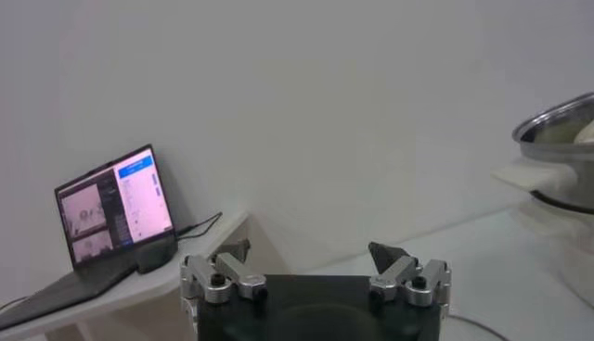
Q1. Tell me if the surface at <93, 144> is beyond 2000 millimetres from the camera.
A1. no

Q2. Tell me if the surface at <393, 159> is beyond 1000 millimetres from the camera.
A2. no

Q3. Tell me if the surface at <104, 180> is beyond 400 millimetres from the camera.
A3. yes

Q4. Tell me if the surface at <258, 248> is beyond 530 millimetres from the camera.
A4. yes

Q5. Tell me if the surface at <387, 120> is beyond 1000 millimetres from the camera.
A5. no

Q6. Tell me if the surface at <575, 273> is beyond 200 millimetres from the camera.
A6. yes

